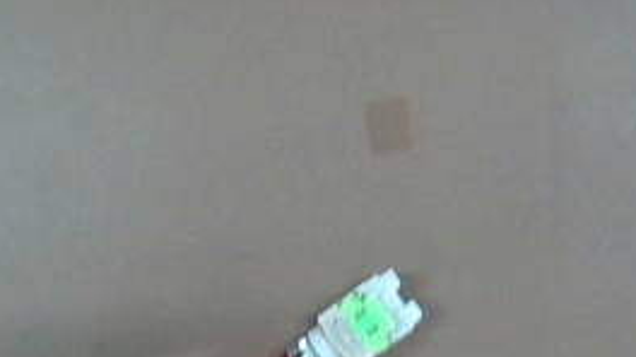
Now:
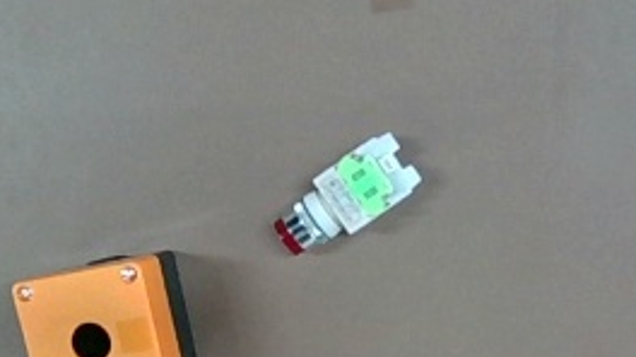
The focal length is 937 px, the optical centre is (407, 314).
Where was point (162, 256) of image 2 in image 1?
out of view
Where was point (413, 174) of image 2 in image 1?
[414, 310]
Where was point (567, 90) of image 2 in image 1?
[563, 226]
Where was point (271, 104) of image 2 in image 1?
[275, 243]
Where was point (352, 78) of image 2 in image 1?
[354, 217]
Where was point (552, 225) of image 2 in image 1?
[552, 355]
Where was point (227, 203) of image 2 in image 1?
[233, 338]
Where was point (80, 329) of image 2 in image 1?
out of view
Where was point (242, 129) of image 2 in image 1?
[247, 266]
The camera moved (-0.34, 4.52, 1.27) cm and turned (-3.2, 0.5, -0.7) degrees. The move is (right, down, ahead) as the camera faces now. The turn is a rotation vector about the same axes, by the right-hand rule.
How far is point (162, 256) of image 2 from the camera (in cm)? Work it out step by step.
Same point in image 1: out of view, so can't triangulate
Depth ≈ 52.6 cm
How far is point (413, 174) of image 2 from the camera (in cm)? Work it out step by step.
Same point in image 1: (414, 310)
Lens distortion: small
Without the rotation = (414, 310) rotated by (3.2, -0.5, 0.7) degrees = (406, 258)
Shift in y = 258 - 174 = 84 px
Pixels from centre = 258 - 314 = -56 px
Depth = (focal length × move down - pixels from centre × move ahead) / shift = (937 × 4.52 - (-56) × 1.27) / 84 = (4235.24 - (-71.12)) / 84 = 4306.36 / 84 = 51.3 cm
